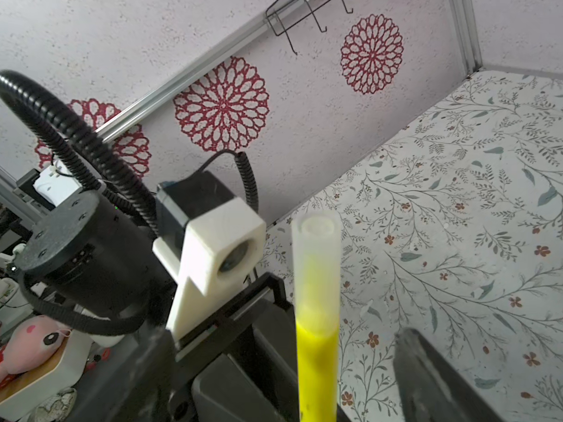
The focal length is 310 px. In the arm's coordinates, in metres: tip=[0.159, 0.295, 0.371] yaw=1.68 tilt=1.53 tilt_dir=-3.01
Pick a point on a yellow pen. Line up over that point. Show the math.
Yellow pen: at (318, 226)
Spot straight below the gripper: (315, 383)
Gap right in the image: about 0.025 m
Gap up in the image: about 0.015 m
Image right, in the arm's axes = (cos(yaw), sin(yaw)) = (cos(1.68), sin(1.68)) = (-0.109, 0.994)
Image up, in the arm's axes = (-sin(yaw), cos(yaw)) = (-0.994, -0.109)
Move = gap right * image right + gap up * image up = 0.025 * (-0.109, 0.994) + 0.015 * (-0.994, -0.109) = (-0.018, 0.023) m
Target = tip + move = (0.159, 0.295) + (-0.018, 0.023) = (0.141, 0.318) m
Distance to move = sqrt((-0.018)^2 + 0.023^2) = 0.029 m
Lined up before moving (within 0.02 m)? 0.029 >= 0.02, so no
